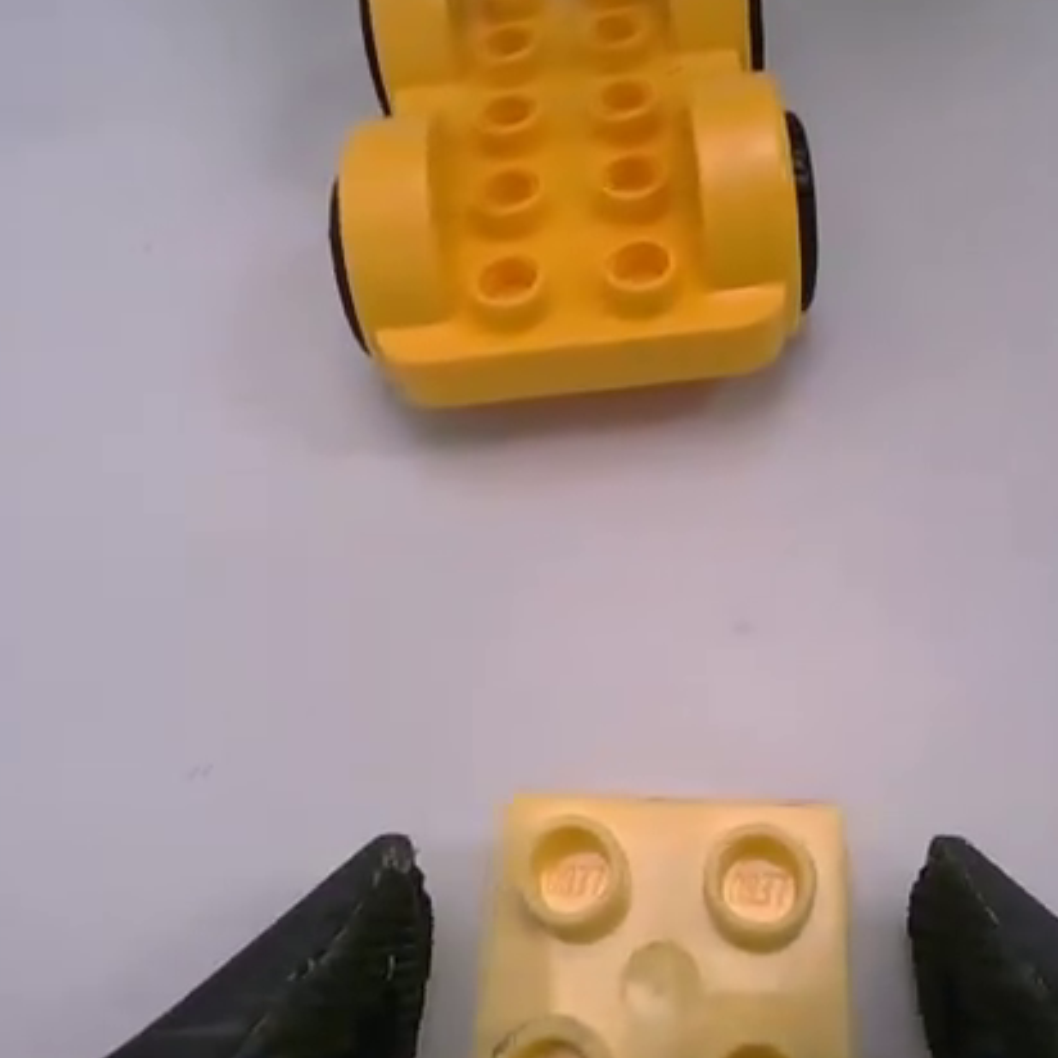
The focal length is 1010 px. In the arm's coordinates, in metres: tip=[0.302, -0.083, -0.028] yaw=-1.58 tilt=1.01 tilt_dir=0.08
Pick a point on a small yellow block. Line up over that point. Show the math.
Small yellow block: at (666, 989)
Going straight down, the gripper lands at: (663, 889)
Offset right in the picture ≈ 0.001 m
Offset up in the picture ≈ -0.010 m
Picture right, in the arm's axes = (cos(yaw), sin(yaw)) = (cos(-1.58), sin(-1.58)) = (-0.009, -1.000)
Picture up, in the arm's axes = (-sin(yaw), cos(yaw)) = (1.000, -0.009)
Move = offset right · picture right + offset up · picture up = 0.001 · (-0.009, -1.000) + (-0.010) · (1.000, -0.009) = (-0.010, -0.001) m
New position = tip + move = (0.302, -0.083) + (-0.010, -0.001) = (0.292, -0.084) m
Distance to move = √((-0.010)² + (-0.001)²) = 0.010 m
Lined up before moving (within 0.02 m)? 0.010 < 0.02, so yes
